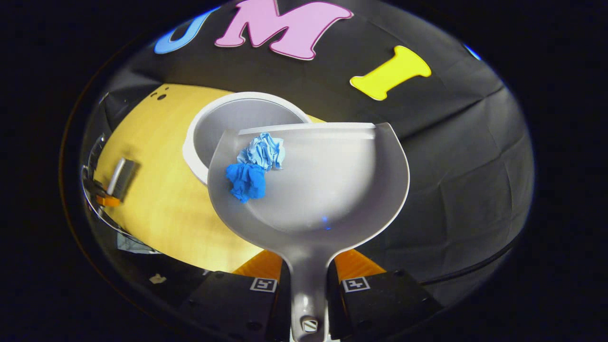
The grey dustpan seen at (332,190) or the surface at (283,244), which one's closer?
Between the grey dustpan seen at (332,190) and the surface at (283,244), the nearer to the camera turns out to be the surface at (283,244).
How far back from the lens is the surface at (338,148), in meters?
Looking through the camera, the surface at (338,148) is about 0.167 meters away.
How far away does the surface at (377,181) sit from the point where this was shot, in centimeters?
The surface at (377,181) is at a depth of 15.3 centimeters.
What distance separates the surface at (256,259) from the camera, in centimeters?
The camera is separated from the surface at (256,259) by 9.6 centimeters.
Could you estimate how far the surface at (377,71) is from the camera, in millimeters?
The surface at (377,71) is at a depth of 299 millimeters.
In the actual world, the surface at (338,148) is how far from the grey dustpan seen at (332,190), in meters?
distance from the surface at (338,148) to the grey dustpan seen at (332,190) is roughly 0.053 meters
